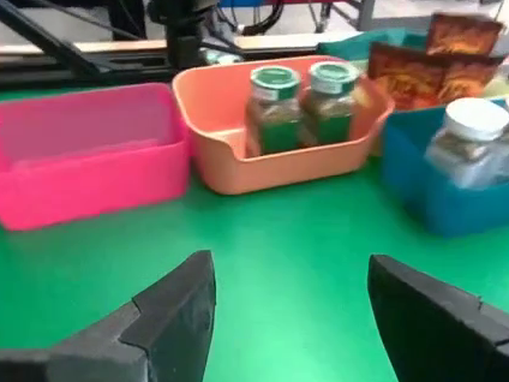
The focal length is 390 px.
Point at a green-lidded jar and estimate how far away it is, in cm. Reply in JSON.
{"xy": [273, 111], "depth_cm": 34.8}
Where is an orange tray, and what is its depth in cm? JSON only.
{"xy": [211, 89], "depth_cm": 43.8}
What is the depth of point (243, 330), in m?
0.28
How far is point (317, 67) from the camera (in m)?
0.36
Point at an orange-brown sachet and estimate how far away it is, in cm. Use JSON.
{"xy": [462, 33], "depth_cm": 46.2}
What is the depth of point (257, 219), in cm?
36.9
